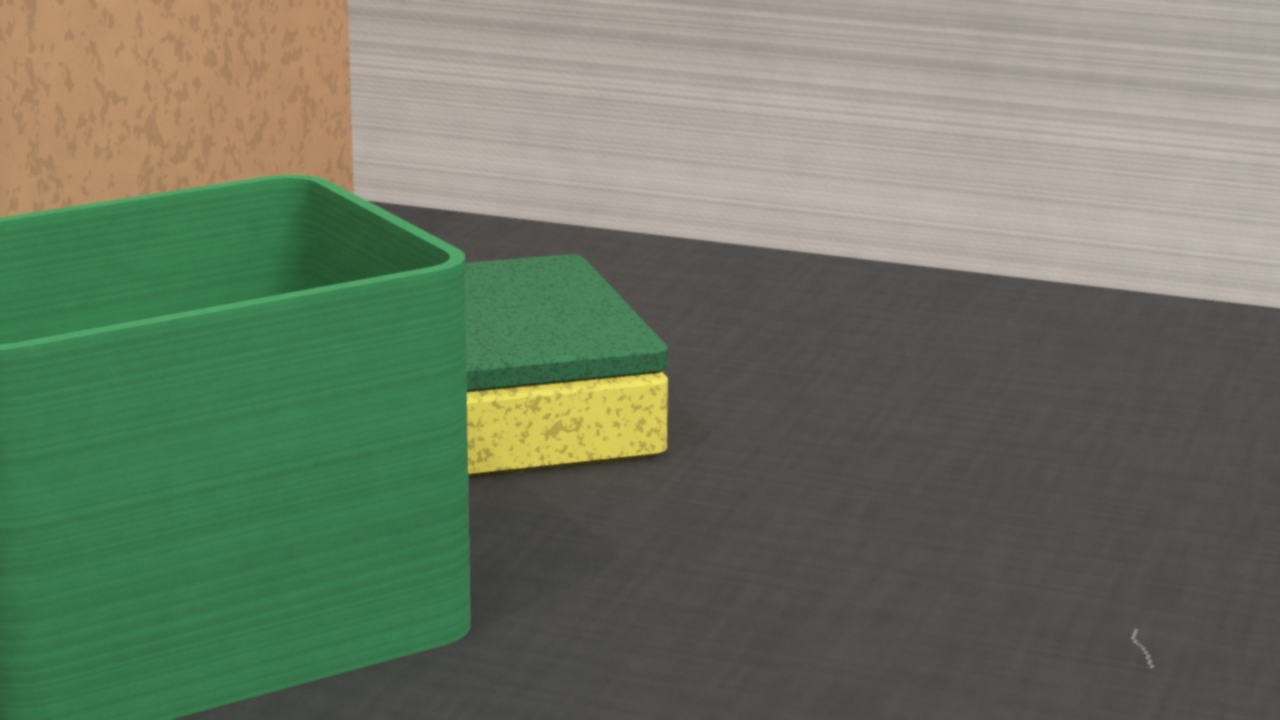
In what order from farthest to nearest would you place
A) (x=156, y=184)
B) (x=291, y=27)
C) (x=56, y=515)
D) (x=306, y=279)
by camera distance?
(x=291, y=27) → (x=156, y=184) → (x=306, y=279) → (x=56, y=515)

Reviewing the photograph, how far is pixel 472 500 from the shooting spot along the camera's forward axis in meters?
0.510

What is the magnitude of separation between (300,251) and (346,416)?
0.068m

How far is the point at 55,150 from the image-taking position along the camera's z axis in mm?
518

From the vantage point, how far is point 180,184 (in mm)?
574

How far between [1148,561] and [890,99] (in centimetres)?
33.8

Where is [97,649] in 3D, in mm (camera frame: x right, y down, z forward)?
(-89, 47, 409)

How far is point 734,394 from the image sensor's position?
56.8 cm

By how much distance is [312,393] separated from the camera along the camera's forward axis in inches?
16.43

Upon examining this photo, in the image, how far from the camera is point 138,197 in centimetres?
46.3

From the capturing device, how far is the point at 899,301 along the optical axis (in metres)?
0.631

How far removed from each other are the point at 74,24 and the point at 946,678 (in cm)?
22.8

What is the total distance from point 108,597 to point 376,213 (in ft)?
0.294

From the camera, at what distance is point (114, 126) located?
0.541 metres

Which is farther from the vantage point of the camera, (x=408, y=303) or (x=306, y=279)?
(x=306, y=279)

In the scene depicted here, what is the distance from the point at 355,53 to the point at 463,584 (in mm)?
443

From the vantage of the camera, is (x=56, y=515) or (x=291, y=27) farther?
(x=291, y=27)

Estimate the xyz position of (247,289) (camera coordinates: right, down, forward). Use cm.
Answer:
(-7.5, -1.4, 48.0)

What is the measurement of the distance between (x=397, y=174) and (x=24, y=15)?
0.373 meters

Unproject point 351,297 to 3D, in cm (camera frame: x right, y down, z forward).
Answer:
(-4.8, -1.0, 41.6)

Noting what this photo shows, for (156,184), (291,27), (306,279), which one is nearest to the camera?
(306,279)

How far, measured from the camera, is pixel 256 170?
2.008 feet
